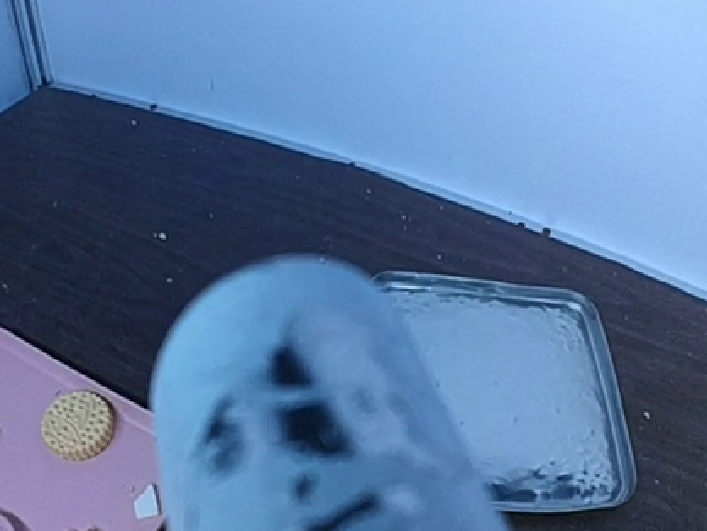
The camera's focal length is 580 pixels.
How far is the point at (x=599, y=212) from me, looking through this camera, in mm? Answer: 512mm
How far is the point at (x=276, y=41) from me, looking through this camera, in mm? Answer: 549mm
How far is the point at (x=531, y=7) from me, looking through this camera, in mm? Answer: 428mm
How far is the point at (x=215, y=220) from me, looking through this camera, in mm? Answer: 490mm
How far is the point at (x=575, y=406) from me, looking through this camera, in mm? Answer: 373mm
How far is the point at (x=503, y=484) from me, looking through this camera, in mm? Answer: 325mm
